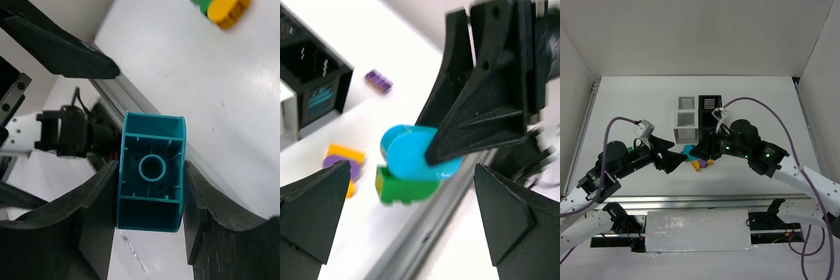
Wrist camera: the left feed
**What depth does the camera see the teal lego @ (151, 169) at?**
about 14.1 centimetres

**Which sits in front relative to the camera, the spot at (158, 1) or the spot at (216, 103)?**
the spot at (216, 103)

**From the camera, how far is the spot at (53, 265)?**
about 6.3 centimetres

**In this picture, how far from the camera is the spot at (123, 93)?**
about 56.2 centimetres

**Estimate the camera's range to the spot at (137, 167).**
about 13.9 centimetres

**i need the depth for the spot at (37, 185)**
about 75.8 centimetres

